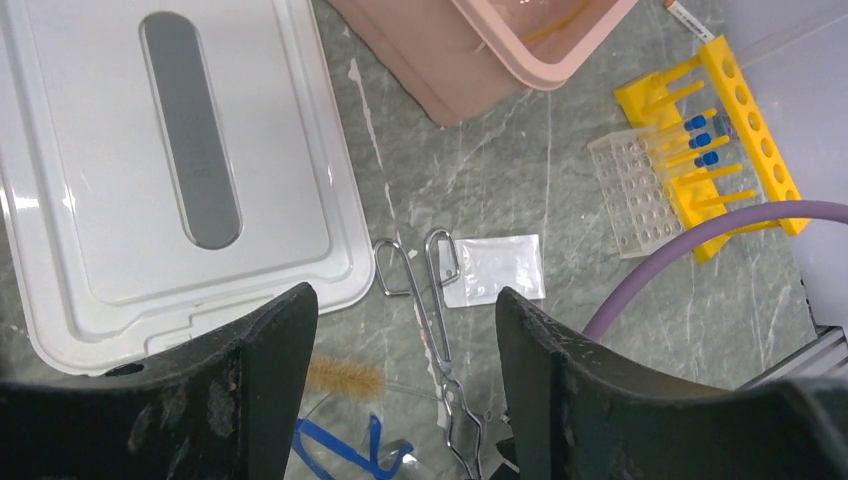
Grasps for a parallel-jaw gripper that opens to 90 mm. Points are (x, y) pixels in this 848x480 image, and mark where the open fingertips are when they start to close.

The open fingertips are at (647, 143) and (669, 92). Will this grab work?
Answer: No

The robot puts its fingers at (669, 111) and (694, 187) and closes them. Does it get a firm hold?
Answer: Yes

